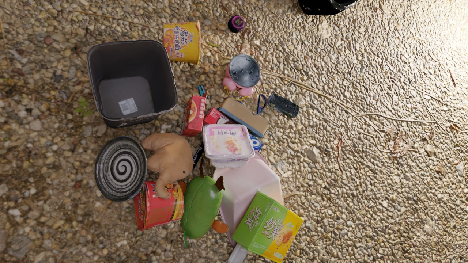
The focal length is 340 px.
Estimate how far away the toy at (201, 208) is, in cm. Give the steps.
Endpoints: (202, 158), (185, 247)
Physical size ≈ 25.5 cm
Apparent size = √((202 - 185)² + (247 - 158)²) = 91 px
Distance = focal length × physical size / apparent size = 340 × 25.5 / 91 = 95.3 cm
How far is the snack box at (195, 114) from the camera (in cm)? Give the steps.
Endpoints: (197, 95), (190, 137)
Physical size ≈ 12.9 cm
Apparent size = √((197 - 190)² + (137 - 95)²) = 43 px
Distance = focal length × physical size / apparent size = 340 × 12.9 / 43 = 102.0 cm
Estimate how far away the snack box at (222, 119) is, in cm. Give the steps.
Endpoints: (201, 142), (262, 143)
Physical size ≈ 19.7 cm
Apparent size = √((262 - 201)² + (143 - 142)²) = 61 px
Distance = focal length × physical size / apparent size = 340 × 19.7 / 61 = 109.8 cm
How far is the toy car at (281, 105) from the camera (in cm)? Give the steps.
Endpoints: (268, 97), (298, 113)
Physical size ≈ 11.9 cm
Apparent size = √((298 - 268)² + (113 - 97)²) = 34 px
Distance = focal length × physical size / apparent size = 340 × 11.9 / 34 = 119.0 cm
